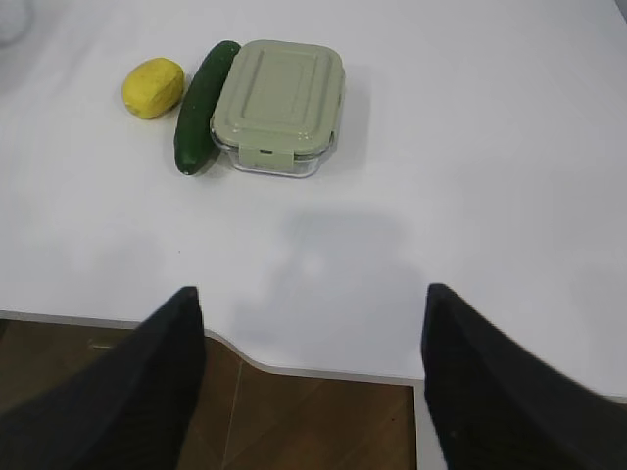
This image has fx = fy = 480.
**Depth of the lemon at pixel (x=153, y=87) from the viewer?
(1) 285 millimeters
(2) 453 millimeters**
2

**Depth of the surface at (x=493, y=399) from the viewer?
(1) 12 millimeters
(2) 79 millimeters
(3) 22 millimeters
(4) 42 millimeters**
2

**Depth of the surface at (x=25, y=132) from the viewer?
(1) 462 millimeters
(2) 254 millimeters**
1

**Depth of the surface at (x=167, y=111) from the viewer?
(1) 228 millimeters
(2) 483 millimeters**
2

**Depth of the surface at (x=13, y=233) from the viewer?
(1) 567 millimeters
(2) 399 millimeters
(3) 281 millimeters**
2

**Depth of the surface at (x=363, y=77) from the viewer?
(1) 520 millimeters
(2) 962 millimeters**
1

